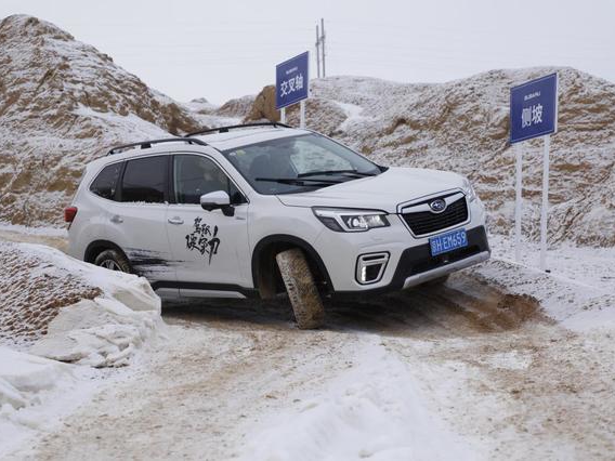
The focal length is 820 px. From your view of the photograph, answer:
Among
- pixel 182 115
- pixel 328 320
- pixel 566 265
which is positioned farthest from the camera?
pixel 182 115

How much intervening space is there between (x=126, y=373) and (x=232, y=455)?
1857 millimetres

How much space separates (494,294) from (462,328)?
1.10m

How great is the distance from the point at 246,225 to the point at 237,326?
3.15 feet

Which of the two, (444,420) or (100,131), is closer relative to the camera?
(444,420)

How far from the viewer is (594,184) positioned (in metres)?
12.2

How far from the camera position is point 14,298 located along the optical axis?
22.1 feet

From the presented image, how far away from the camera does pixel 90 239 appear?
8.83 meters

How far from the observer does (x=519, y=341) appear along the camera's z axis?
6092mm

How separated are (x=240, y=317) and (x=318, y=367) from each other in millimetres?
2783

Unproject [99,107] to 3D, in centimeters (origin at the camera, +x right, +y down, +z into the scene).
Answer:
(-499, -294, 1957)

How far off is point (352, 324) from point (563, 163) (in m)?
6.96

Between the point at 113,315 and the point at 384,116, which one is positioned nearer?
the point at 113,315

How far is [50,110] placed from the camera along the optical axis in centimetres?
1940

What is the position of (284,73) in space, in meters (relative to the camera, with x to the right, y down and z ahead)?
(-0.37, -2.48, 12.84)

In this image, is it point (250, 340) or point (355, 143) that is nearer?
point (250, 340)

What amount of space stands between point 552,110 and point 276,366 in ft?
15.3

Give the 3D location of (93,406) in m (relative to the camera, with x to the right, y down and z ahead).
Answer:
(-1.25, 1.03, 4.78)

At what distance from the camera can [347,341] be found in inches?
244

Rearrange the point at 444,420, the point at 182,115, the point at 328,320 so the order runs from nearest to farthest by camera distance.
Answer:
the point at 444,420 → the point at 328,320 → the point at 182,115

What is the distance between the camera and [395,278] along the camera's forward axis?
661 cm

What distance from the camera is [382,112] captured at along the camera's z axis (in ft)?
68.9

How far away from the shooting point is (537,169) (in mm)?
13036
